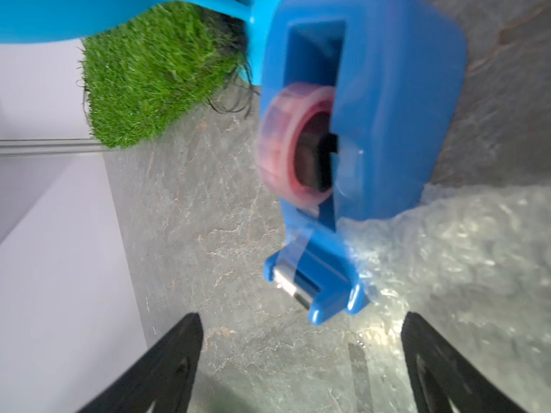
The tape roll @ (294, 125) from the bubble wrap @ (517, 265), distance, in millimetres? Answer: ~89 millimetres
